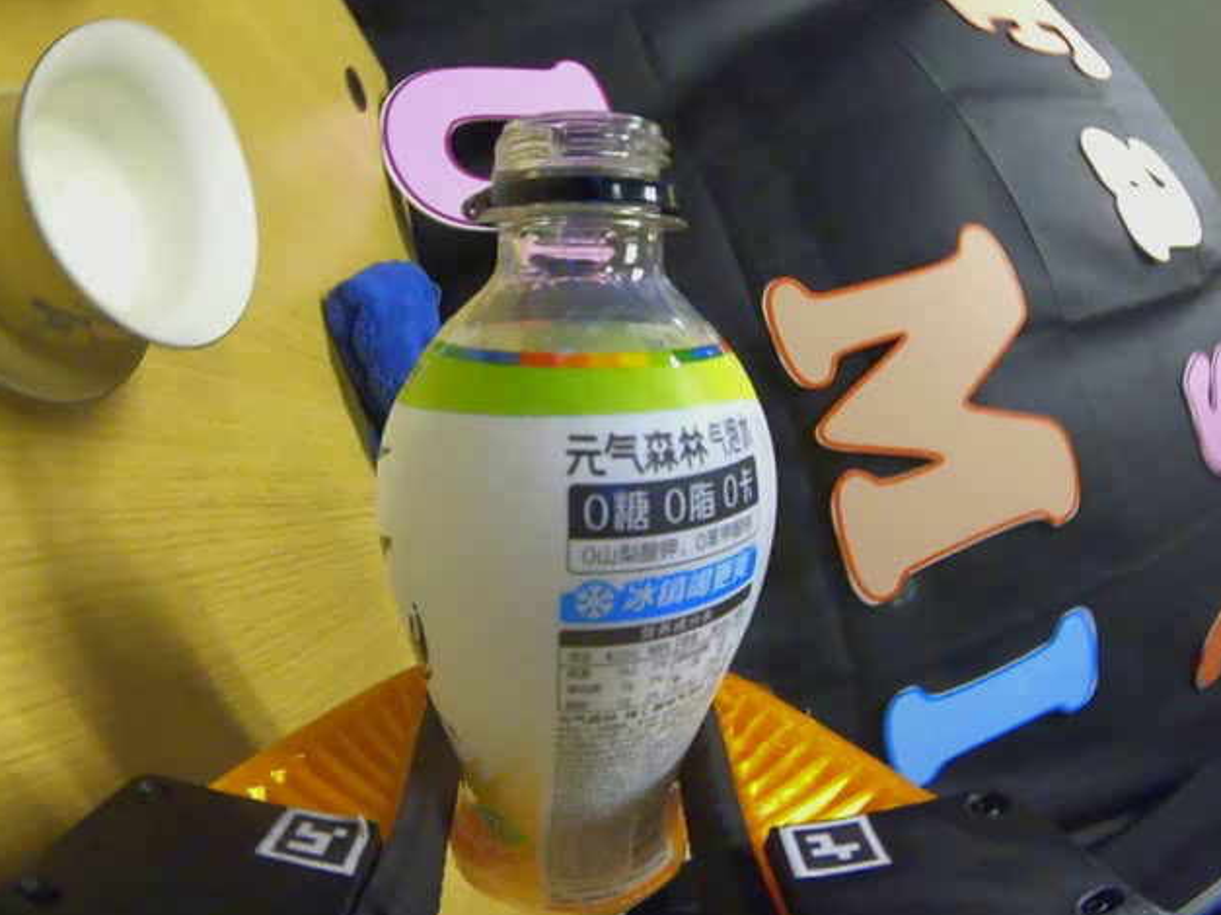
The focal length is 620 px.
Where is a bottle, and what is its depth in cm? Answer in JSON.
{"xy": [577, 444], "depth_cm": 7.8}
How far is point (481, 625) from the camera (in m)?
0.08
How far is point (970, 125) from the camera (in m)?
0.72
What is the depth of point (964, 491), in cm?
63.2
